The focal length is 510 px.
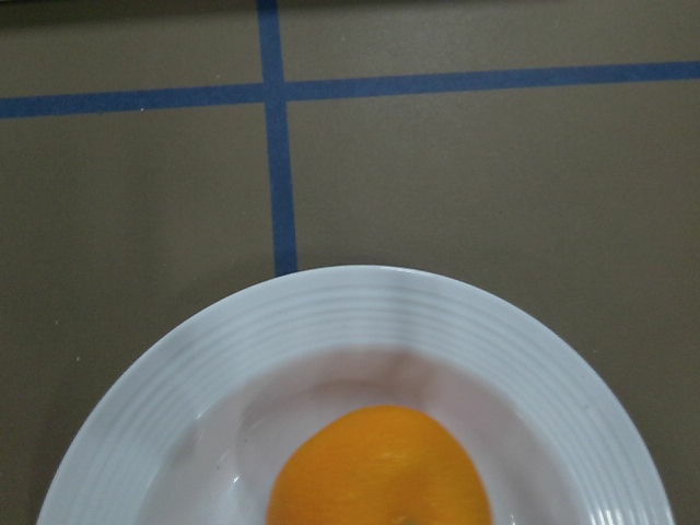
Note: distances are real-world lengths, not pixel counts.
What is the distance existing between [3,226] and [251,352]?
0.128 meters

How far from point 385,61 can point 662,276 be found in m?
0.164

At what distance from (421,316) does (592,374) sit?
0.222 feet

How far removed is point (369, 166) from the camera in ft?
0.770

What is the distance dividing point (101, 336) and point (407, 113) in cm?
16.9

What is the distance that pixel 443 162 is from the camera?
0.237m

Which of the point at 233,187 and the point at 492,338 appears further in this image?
the point at 233,187

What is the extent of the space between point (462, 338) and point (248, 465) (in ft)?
0.316

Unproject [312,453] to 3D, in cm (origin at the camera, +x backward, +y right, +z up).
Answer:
(-17.7, -1.3, -6.6)

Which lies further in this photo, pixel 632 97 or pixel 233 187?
pixel 632 97

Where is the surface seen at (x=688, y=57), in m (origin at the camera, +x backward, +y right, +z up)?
(-0.256, 0.172, 0.105)

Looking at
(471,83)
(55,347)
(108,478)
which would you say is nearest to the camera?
(108,478)

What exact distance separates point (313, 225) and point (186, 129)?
7.4cm

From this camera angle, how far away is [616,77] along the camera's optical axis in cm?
25.1

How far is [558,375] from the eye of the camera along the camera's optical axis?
0.191m

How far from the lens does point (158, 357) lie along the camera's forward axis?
0.595 feet

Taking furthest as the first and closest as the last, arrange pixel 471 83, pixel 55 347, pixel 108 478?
pixel 471 83 → pixel 55 347 → pixel 108 478

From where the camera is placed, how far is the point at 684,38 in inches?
10.14

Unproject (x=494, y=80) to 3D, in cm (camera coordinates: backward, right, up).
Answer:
(-24.7, 7.0, 9.0)

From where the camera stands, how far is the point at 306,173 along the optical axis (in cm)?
23.2

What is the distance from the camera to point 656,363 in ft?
0.737

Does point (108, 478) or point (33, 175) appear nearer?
point (108, 478)

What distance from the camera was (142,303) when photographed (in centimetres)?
21.7
